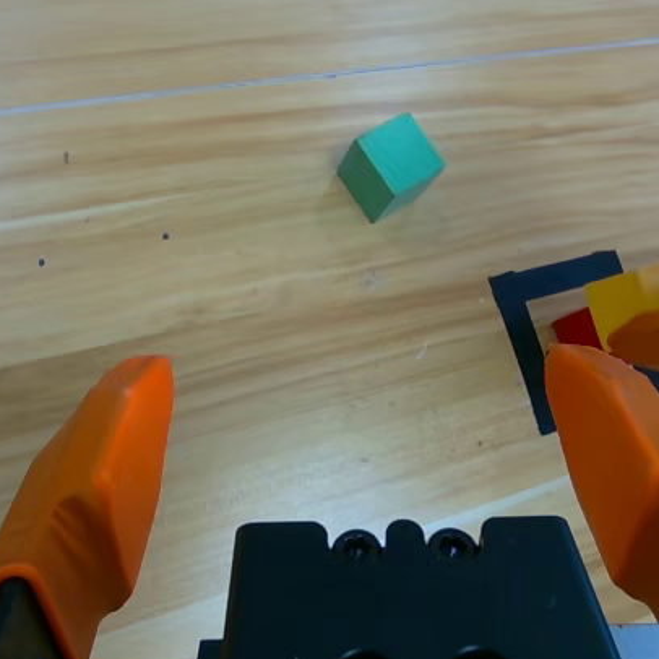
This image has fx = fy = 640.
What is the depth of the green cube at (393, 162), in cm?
36.9
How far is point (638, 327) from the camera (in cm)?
33.1
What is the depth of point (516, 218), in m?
0.42
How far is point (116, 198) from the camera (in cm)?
35.7
